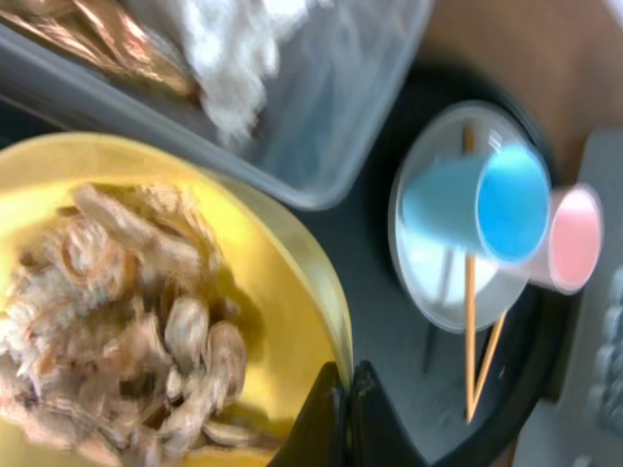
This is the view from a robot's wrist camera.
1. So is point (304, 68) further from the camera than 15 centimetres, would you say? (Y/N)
Y
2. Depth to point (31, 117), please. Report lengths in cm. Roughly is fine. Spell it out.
twenty-one centimetres
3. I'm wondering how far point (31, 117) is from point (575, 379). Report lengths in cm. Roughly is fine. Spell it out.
forty-nine centimetres
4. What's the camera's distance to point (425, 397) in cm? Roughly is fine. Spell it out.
thirty-six centimetres
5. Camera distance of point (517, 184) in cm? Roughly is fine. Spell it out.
twenty-eight centimetres
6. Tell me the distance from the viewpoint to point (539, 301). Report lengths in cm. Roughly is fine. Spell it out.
forty-three centimetres
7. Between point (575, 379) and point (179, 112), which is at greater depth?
point (575, 379)
